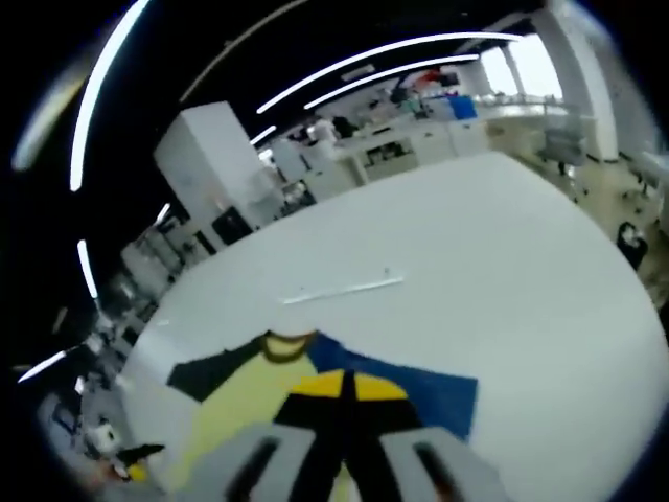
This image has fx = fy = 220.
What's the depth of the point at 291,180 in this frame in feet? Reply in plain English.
It's about 8 feet away.
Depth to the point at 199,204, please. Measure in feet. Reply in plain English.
Roughly 8 feet from the viewpoint.
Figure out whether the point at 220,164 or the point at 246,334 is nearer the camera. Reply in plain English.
The closer one is the point at 246,334.
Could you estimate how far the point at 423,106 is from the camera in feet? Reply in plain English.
About 13 feet from the camera.
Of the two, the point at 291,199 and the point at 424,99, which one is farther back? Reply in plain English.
The point at 424,99 is farther.
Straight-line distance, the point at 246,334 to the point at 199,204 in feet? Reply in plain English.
Just about 10 feet.
